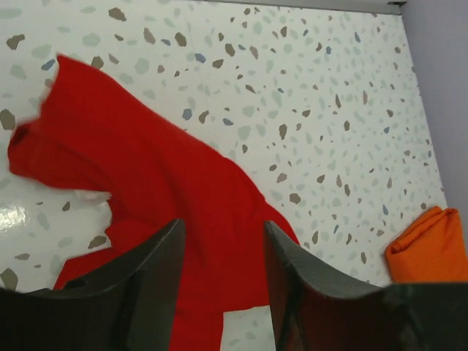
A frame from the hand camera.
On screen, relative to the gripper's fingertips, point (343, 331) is lower.
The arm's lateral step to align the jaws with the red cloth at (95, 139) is 132 mm left.
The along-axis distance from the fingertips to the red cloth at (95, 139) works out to 134 mm.
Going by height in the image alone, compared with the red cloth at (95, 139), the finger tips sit lower.
